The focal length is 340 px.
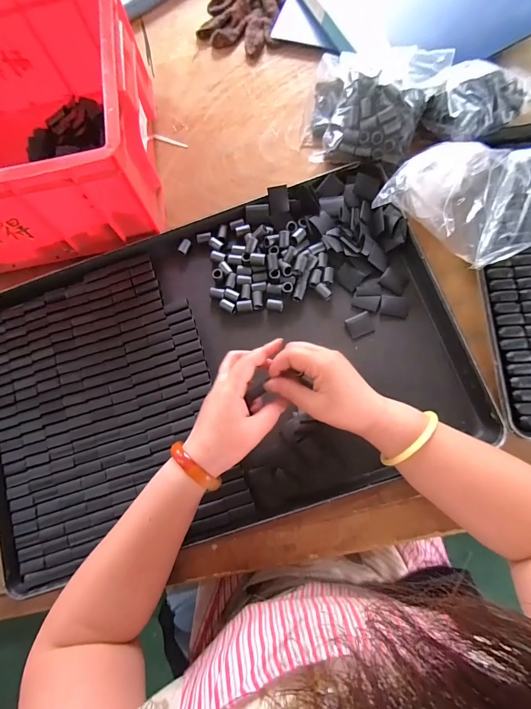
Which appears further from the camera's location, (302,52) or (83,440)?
(302,52)

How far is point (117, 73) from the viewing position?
0.406m

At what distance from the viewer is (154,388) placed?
1.392 ft

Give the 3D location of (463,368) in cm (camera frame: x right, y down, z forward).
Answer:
(23.3, 2.1, 40.8)

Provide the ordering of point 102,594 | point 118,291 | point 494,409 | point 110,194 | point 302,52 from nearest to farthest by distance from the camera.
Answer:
point 102,594 → point 494,409 → point 110,194 → point 118,291 → point 302,52

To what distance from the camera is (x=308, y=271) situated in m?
0.455

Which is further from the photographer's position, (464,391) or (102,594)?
(464,391)

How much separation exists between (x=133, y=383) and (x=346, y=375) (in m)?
0.268

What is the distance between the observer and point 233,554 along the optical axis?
1.271ft

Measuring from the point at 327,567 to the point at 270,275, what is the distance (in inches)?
15.52

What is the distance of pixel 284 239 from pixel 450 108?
0.243m

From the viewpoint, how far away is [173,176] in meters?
0.531

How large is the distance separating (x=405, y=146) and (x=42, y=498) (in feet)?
2.066

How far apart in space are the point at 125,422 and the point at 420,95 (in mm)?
534

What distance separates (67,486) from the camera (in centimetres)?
39.4

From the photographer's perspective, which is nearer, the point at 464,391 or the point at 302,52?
the point at 464,391

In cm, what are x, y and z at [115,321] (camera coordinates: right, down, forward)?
(-20.0, -4.0, 45.6)

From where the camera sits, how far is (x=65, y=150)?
525 mm

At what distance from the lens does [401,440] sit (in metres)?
0.323

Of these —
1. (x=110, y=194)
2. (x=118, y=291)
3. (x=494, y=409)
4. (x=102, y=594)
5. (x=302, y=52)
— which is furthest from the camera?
(x=302, y=52)

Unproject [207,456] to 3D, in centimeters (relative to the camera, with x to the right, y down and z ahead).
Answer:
(-5.5, 9.7, 30.7)

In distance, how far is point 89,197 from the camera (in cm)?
41.9

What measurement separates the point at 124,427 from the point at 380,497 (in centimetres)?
31.7
